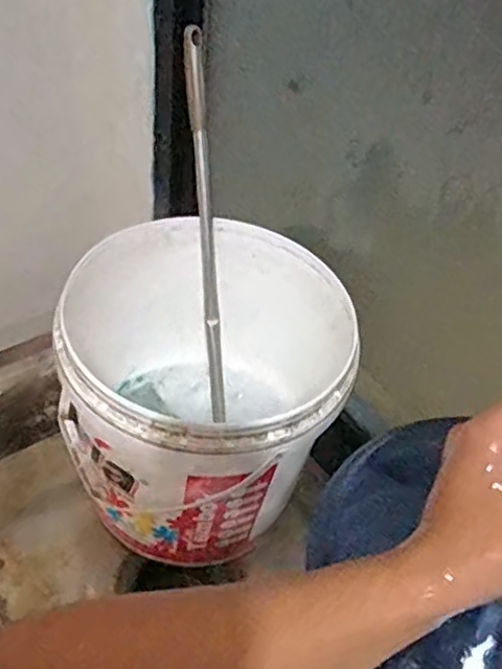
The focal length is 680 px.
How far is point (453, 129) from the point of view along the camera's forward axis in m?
0.61

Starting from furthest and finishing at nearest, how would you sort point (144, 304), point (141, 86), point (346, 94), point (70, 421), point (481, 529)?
point (141, 86)
point (144, 304)
point (70, 421)
point (346, 94)
point (481, 529)

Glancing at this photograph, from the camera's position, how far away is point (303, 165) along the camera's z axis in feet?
2.47

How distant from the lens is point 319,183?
744 millimetres

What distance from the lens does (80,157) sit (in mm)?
1133

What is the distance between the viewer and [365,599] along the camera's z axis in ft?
1.16

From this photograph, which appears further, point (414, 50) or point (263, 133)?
point (263, 133)

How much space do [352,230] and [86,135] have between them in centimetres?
57.3

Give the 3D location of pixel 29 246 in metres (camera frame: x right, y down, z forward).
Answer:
(-0.384, -0.153, 1.175)

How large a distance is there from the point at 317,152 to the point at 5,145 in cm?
58.8

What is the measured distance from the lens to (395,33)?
62.9cm

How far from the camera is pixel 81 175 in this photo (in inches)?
45.48

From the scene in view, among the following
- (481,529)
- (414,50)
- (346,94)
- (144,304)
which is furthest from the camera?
(144,304)

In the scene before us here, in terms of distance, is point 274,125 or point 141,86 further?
point 141,86

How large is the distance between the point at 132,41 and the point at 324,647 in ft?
3.10

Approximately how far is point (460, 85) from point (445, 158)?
61 mm

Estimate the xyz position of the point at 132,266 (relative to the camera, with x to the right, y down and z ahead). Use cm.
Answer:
(-13.9, -8.0, 79.5)

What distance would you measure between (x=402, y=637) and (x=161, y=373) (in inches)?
23.75

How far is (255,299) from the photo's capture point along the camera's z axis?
32.94 inches

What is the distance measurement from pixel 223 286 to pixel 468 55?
15.04 inches

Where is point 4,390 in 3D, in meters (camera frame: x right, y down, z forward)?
(-0.477, 0.108, 1.302)

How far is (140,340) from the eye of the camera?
87.6 centimetres

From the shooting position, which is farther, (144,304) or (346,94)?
(144,304)
